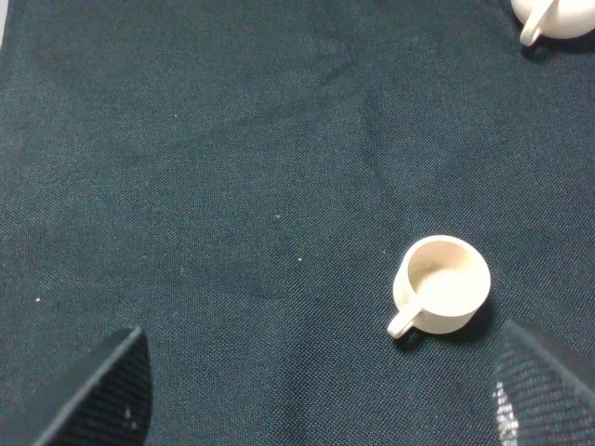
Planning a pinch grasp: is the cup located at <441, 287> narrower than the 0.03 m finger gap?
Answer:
No
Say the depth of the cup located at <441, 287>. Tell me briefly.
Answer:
Measured from the camera, the cup located at <441, 287> is 375 mm away.
